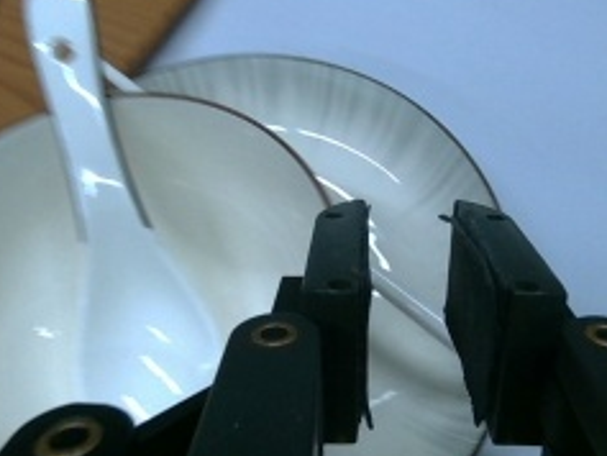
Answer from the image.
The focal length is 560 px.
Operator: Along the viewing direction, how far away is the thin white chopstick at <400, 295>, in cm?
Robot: Roughly 18.7 centimeters from the viewpoint.
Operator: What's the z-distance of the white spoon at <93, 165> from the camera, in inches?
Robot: It's 6.1 inches away.
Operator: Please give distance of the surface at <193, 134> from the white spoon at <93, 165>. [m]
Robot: ~0.027 meters
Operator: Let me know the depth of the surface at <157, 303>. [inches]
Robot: 6.5 inches from the camera.
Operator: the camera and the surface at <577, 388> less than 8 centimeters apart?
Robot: Yes
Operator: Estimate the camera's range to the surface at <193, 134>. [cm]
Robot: About 16.0 centimeters from the camera.
